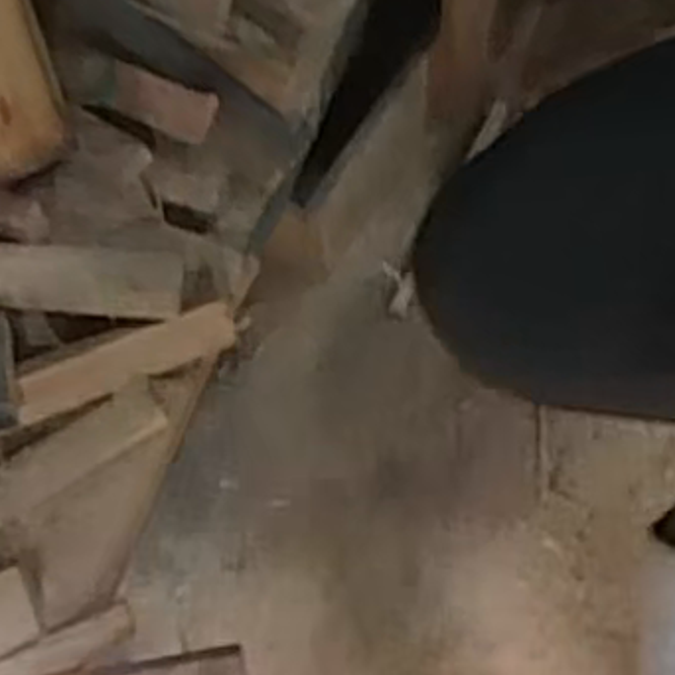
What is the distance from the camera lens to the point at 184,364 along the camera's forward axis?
619mm

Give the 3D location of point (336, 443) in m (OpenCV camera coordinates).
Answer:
(-0.001, 0.063, 0.802)

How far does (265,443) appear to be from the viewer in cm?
81.1

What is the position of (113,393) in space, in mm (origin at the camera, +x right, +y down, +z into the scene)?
(-105, 26, 615)

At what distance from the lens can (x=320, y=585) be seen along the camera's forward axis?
763 millimetres

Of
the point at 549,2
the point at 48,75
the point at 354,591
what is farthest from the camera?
the point at 549,2

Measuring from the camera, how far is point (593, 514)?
765 mm

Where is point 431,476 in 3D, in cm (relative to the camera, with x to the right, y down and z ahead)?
(5.5, 8.0, 78.3)

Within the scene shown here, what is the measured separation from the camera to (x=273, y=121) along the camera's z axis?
67.4cm

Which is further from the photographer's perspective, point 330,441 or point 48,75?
point 330,441

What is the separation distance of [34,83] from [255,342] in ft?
0.929

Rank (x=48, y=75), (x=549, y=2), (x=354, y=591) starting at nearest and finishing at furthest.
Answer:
(x=48, y=75) < (x=354, y=591) < (x=549, y=2)

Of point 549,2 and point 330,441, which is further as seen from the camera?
point 549,2

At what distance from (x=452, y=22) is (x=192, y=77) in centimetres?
19.4

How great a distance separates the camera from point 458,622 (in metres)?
0.751

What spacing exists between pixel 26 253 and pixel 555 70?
46.4 centimetres

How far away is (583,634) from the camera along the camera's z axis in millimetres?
743

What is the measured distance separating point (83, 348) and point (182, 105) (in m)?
0.128

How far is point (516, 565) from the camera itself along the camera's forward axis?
2.494ft

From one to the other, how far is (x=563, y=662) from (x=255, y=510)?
193 mm

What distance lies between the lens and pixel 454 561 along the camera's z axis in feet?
2.502

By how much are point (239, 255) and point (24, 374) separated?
0.122m
